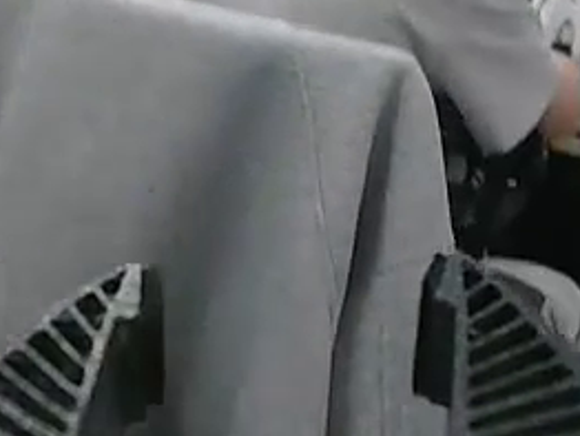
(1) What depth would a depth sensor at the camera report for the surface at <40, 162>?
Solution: 62.5 centimeters
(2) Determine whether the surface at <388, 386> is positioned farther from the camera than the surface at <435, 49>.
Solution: nope
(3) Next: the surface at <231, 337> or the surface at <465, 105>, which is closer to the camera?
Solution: the surface at <231, 337>
